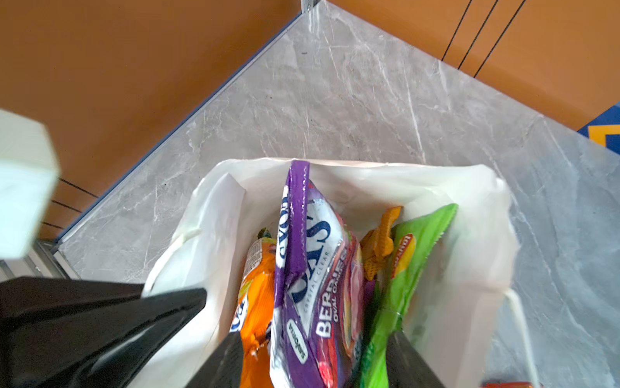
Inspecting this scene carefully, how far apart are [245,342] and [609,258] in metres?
0.534

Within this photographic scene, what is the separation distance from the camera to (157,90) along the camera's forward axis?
47.3 centimetres

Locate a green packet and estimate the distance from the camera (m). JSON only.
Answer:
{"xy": [413, 261], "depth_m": 0.185}

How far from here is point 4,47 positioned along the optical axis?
1.004 feet

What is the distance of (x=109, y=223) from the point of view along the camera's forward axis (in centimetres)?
44.1

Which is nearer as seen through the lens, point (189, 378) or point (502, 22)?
point (189, 378)

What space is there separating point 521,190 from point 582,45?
22.0cm

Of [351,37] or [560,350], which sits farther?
[351,37]

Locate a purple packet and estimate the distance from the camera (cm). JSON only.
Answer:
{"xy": [313, 261], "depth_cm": 16.5}

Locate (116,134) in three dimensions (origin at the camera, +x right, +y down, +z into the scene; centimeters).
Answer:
(-33.6, -9.7, 45.9)

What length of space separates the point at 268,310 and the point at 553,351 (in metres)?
0.418

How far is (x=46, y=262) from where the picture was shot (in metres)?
0.422

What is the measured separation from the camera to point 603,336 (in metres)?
0.346

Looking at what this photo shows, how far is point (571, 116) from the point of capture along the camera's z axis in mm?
467

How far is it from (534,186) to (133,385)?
0.559m

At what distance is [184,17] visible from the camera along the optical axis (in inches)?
17.33

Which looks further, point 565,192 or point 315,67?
point 315,67

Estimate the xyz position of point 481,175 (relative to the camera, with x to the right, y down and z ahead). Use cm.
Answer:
(10.7, -1.1, 16.0)

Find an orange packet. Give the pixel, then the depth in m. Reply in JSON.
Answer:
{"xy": [261, 288], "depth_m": 0.160}

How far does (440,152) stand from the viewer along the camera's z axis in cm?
45.8
